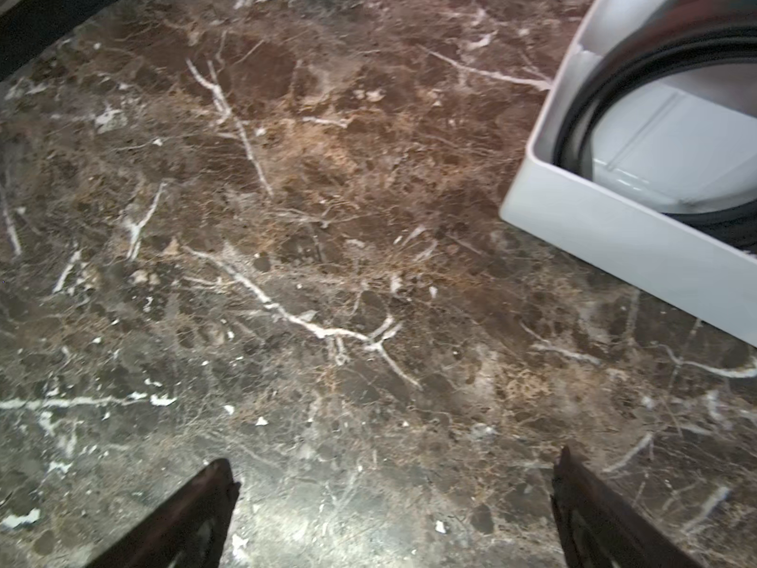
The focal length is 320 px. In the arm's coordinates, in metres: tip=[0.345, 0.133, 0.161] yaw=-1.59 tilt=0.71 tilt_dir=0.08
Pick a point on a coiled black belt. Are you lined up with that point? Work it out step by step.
Coiled black belt: at (683, 42)
Spot straight below the gripper: (409, 415)
Offset right in the image ≈ 0.137 m
Offset up in the image ≈ 0.173 m
Image right, in the arm's axes = (cos(yaw), sin(yaw)) = (cos(-1.59), sin(-1.59)) = (-0.019, -1.000)
Image up, in the arm's axes = (-sin(yaw), cos(yaw)) = (1.000, -0.019)
Move = offset right * image right + offset up * image up = 0.137 * (-0.019, -1.000) + 0.173 * (1.000, -0.019) = (0.170, -0.140) m
Target = tip + move = (0.345, 0.133) + (0.170, -0.140) = (0.515, -0.007) m
Distance to move = sqrt(0.170^2 + (-0.140)^2) = 0.220 m
Lined up (within 0.02 m)? 0.220 >= 0.02, so no
